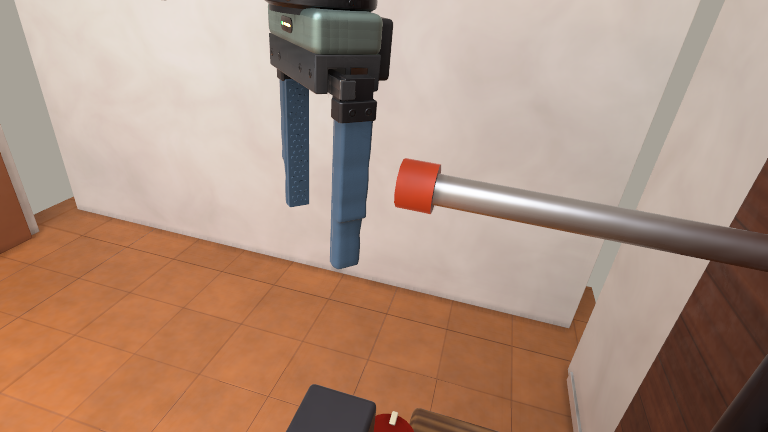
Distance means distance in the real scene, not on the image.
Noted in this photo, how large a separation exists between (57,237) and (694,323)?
3171 mm

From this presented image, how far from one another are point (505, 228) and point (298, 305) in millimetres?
1151

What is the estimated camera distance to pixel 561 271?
212.5 cm

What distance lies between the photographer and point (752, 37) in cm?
106.9

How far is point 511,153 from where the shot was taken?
192.6 centimetres

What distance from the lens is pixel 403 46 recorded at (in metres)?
1.842

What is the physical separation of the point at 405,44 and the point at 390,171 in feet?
1.979

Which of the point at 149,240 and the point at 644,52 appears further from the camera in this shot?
the point at 149,240

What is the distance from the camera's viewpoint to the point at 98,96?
7.917 feet

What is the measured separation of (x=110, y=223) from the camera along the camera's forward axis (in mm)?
2780

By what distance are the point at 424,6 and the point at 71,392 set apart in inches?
83.75

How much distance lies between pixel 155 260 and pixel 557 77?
7.691 feet

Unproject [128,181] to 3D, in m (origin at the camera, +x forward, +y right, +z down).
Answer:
(2.650, -1.610, -0.217)

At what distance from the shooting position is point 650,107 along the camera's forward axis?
1693 mm

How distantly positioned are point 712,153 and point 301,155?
1264 mm

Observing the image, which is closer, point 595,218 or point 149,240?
point 595,218

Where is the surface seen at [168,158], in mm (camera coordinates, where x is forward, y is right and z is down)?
(2480, -1270, -339)

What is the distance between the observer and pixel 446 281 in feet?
7.681

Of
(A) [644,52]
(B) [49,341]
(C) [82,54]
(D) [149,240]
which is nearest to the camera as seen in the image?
(A) [644,52]

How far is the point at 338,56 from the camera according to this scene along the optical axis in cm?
21.7

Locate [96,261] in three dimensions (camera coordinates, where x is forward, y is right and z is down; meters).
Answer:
(2.423, -1.656, 0.262)

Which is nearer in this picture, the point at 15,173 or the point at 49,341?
the point at 49,341

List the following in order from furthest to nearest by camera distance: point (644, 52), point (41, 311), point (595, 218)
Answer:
1. point (41, 311)
2. point (644, 52)
3. point (595, 218)
